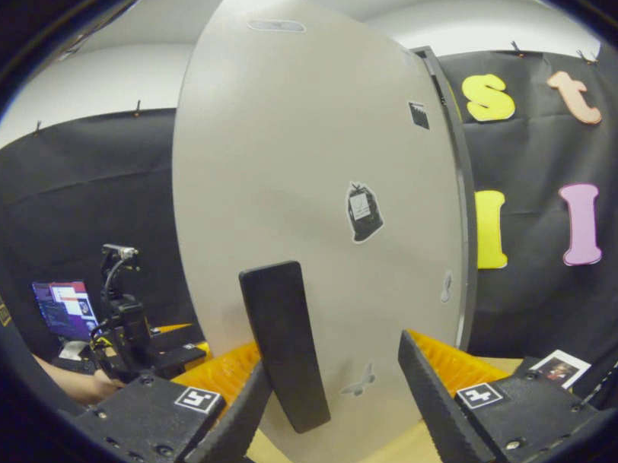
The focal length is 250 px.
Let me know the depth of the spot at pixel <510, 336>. approx. 23.0 inches
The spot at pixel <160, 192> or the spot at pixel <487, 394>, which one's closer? the spot at pixel <487, 394>
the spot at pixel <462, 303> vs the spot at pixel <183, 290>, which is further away the spot at pixel <183, 290>
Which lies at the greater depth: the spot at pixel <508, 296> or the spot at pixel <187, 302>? the spot at pixel <187, 302>
